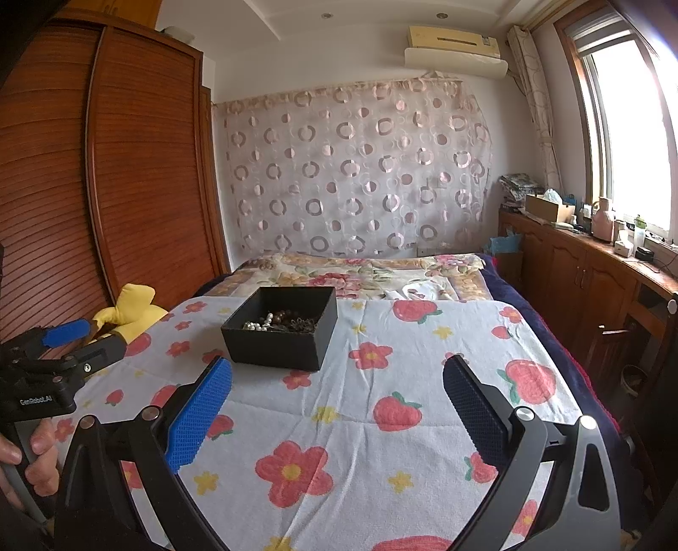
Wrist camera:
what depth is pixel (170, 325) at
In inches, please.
16.8 inches.

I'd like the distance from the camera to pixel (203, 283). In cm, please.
127.9 centimetres.

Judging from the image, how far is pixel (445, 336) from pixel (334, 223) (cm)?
190.4 centimetres.

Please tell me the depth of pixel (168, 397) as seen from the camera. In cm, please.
25.9 centimetres.

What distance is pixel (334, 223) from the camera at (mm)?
2143 millimetres.

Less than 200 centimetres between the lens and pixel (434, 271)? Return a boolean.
True

